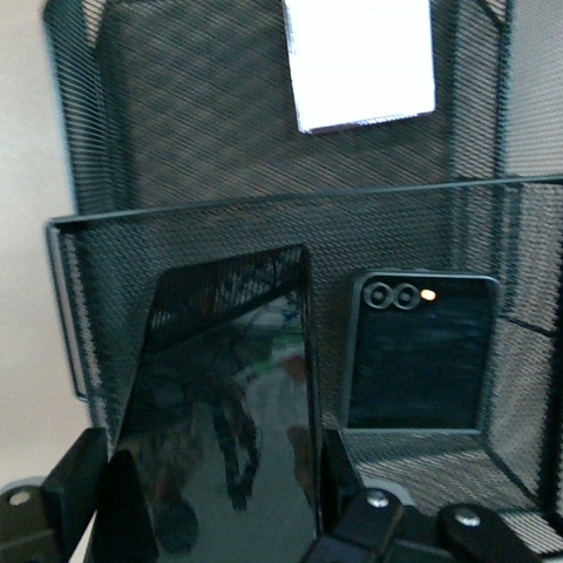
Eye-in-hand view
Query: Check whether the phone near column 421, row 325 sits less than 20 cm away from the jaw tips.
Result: Yes.
